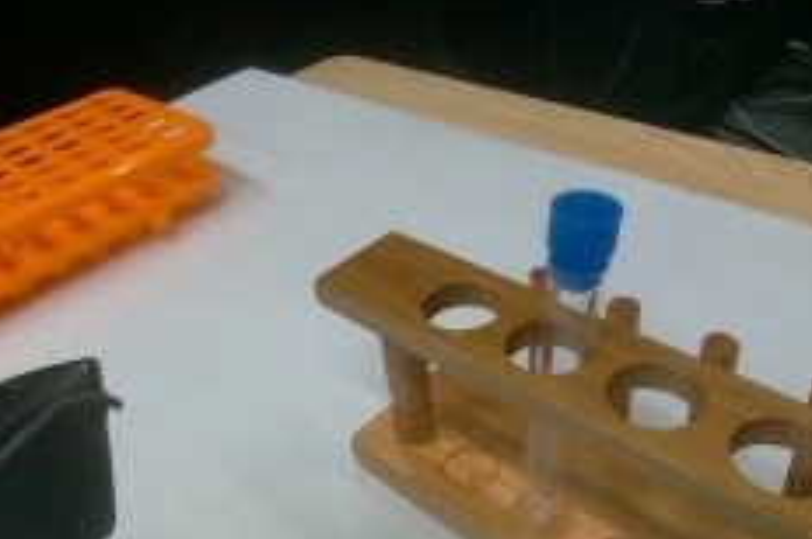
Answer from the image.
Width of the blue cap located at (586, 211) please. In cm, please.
About 1.4 centimeters.
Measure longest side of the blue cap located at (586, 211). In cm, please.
About 2.3 centimeters.
